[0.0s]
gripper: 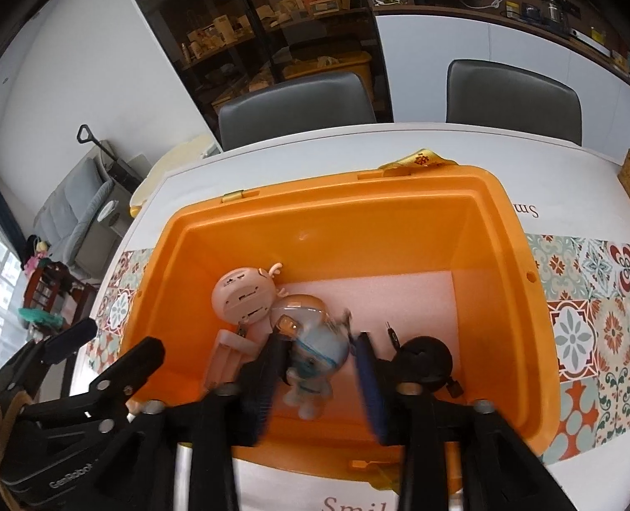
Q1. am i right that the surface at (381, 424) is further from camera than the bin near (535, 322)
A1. No

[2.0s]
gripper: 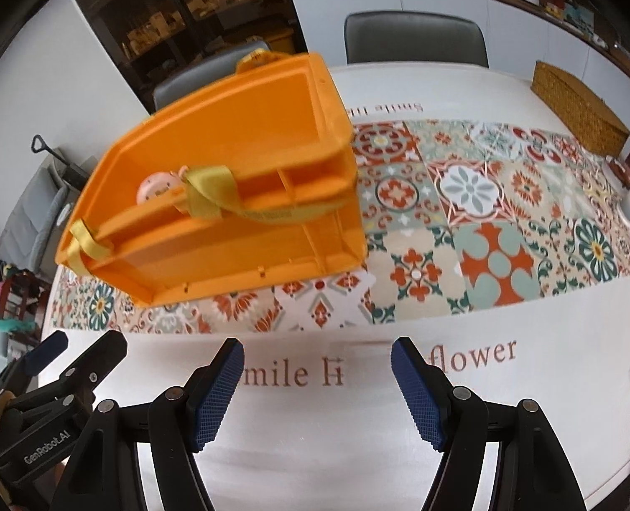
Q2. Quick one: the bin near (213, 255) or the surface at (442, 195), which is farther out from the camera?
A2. The surface at (442, 195)

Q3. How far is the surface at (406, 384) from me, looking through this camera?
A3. 9.2 centimeters

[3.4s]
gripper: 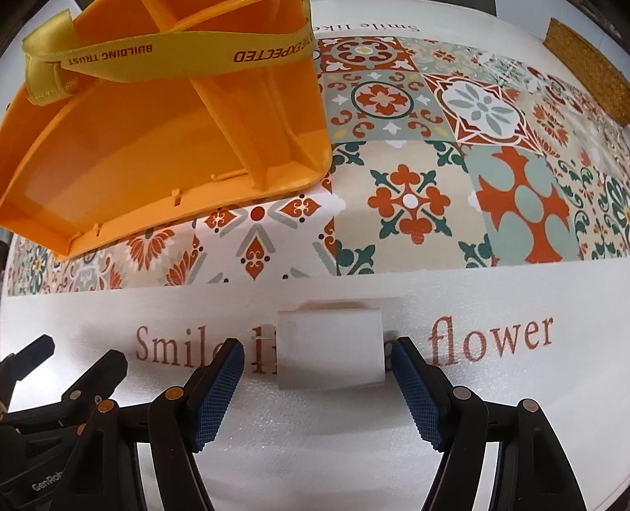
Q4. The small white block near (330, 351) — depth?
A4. 10.1 centimeters

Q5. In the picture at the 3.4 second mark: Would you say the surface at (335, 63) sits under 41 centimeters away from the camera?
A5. Yes

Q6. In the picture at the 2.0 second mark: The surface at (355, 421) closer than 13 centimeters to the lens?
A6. No

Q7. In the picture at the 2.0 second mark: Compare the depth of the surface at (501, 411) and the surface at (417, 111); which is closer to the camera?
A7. The surface at (501, 411)

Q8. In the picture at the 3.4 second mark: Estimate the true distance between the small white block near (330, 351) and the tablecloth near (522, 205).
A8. 15.6 centimeters

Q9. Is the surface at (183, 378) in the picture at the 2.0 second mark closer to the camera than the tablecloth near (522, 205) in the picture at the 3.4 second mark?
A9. No

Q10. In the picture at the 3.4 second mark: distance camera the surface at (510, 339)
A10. 10.7 centimeters

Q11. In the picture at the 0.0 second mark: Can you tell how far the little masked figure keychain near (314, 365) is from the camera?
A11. 9.8 centimeters

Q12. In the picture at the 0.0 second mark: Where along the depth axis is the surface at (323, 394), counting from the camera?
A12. 11.1 centimeters

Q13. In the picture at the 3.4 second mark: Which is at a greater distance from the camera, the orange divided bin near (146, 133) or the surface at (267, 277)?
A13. The surface at (267, 277)

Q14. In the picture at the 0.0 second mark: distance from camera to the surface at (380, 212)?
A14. 19.3 centimeters

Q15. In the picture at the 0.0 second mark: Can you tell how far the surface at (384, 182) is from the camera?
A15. 17.7 centimeters

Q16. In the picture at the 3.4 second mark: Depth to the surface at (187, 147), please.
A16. 11.5 centimeters

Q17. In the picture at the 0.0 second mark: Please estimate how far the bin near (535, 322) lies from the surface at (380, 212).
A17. 13.6 centimeters

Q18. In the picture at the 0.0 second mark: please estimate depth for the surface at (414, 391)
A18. 6.9 centimeters

